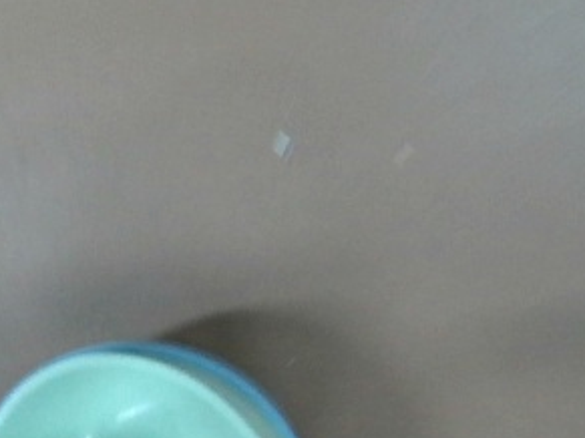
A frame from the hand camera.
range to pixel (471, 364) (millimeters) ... 317
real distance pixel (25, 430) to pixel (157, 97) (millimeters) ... 142
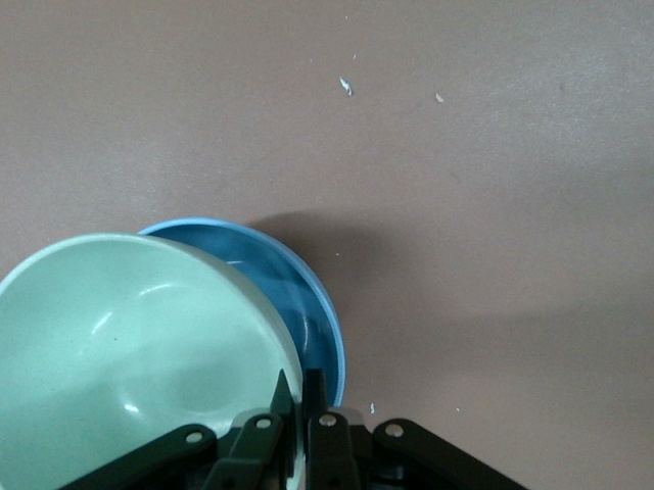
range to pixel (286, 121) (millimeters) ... 216
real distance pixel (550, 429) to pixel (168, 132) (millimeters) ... 271
